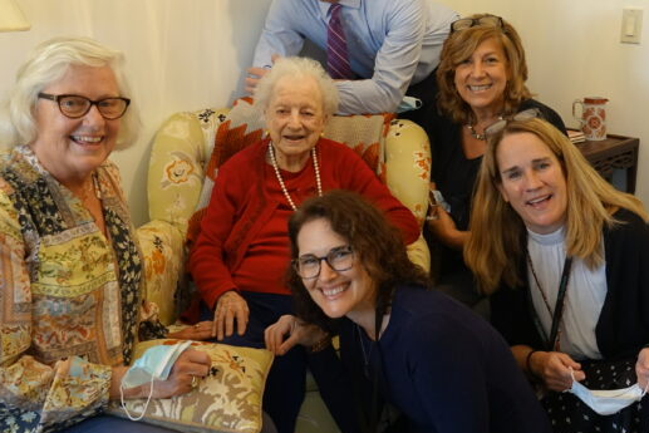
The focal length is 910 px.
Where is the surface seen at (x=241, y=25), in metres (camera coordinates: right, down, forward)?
(-0.26, -0.60, 2.84)

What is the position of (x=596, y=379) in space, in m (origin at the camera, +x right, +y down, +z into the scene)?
(0.63, 0.37, 2.12)

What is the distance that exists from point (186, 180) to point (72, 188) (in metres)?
0.83

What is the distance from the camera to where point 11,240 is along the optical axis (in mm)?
1561

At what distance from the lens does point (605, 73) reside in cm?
316

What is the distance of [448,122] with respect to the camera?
274 centimetres

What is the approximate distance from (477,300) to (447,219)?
0.25 m

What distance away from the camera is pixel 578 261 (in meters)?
2.11

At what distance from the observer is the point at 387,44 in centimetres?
271

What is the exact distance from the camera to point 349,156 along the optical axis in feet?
7.99

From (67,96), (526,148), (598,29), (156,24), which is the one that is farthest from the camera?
(598,29)

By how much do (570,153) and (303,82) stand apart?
2.26 ft

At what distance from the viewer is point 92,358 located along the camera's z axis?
1.72 metres

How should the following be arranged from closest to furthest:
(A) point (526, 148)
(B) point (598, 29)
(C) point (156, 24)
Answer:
(A) point (526, 148)
(C) point (156, 24)
(B) point (598, 29)

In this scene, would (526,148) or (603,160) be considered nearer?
(526,148)

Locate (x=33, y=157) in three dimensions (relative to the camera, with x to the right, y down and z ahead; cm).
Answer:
(-54, -11, 167)

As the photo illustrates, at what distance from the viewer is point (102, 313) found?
173 centimetres

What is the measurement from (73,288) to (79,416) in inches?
8.9

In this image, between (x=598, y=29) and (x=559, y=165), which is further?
(x=598, y=29)

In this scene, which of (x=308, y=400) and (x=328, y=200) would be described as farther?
(x=308, y=400)

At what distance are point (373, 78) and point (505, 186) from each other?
2.61 ft

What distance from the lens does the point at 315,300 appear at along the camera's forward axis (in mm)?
1832

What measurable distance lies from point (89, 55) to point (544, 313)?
1233 mm
